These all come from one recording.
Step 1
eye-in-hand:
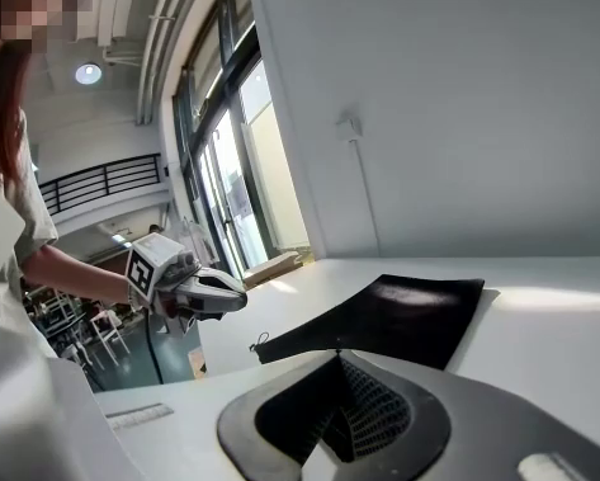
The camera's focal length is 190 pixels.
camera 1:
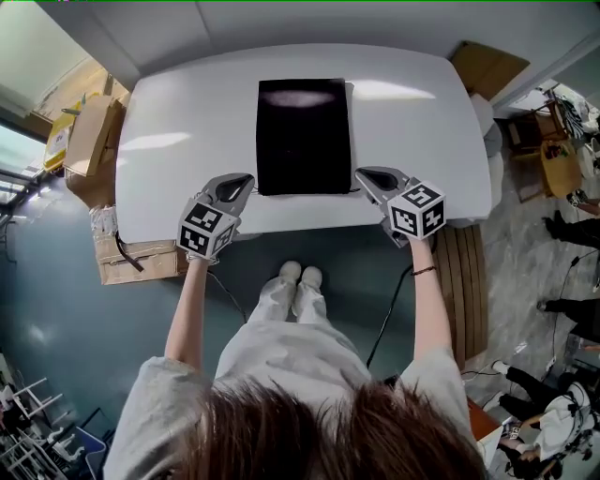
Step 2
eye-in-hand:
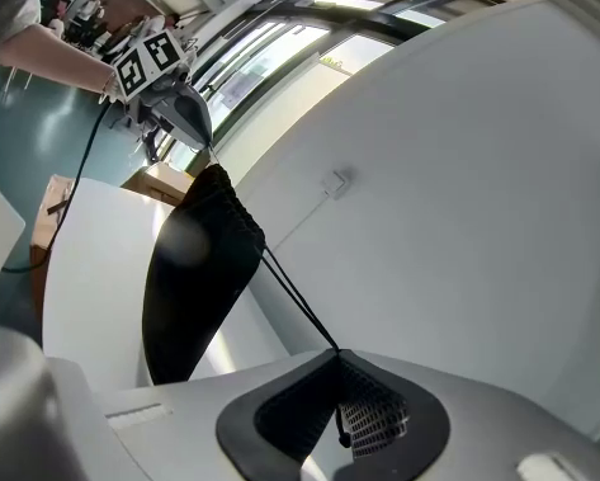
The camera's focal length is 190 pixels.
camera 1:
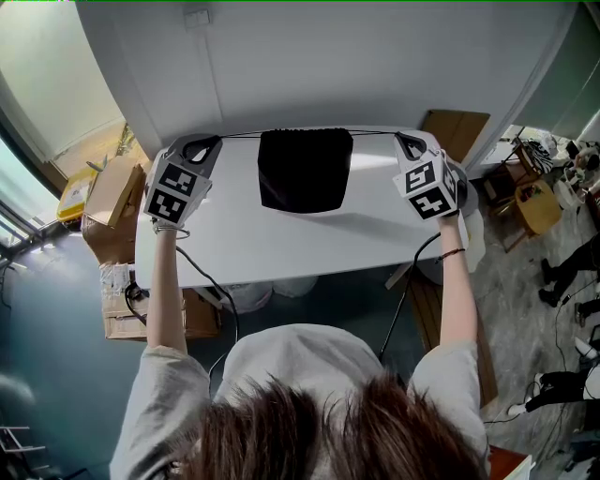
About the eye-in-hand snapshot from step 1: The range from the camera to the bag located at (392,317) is 28.2 cm.
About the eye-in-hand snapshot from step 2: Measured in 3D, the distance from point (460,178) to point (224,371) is 94.3 cm.
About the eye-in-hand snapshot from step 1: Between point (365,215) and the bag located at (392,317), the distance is 54.5 cm.
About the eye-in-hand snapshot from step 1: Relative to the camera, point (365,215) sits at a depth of 75.8 cm.
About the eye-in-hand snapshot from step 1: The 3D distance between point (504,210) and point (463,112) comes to 32.6 cm.
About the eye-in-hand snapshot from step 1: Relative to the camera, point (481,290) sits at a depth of 23.1 cm.
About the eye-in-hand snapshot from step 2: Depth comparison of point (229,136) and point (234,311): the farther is point (229,136).
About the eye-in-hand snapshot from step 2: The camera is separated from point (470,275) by 48.4 cm.
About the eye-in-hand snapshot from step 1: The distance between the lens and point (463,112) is 38.7 cm.
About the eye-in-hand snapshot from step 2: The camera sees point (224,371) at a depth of 40.0 cm.
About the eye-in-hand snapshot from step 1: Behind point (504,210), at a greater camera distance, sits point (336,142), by 38.9 cm.
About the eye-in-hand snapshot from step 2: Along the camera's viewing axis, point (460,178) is 53.0 cm out.
